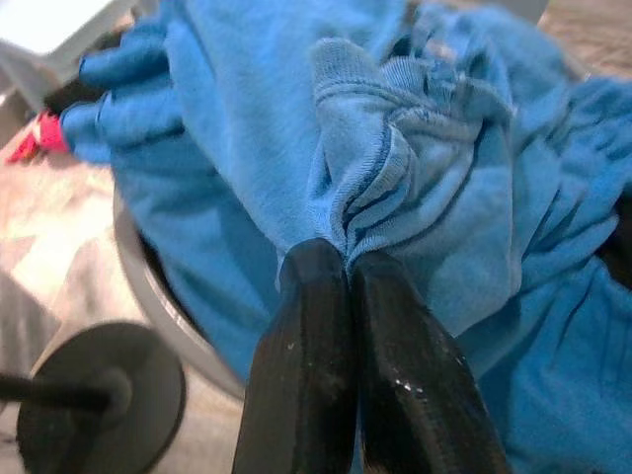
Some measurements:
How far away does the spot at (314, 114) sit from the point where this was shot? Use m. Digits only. 0.126
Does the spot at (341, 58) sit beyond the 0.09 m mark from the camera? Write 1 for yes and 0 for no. 1
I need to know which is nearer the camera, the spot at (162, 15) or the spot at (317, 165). spot at (317, 165)
